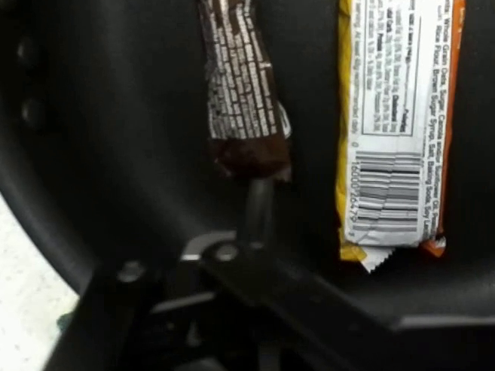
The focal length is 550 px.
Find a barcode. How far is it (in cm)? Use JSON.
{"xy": [387, 196], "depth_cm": 20.2}
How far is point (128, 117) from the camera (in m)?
0.21
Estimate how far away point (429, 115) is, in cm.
19.2
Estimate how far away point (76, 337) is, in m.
0.09
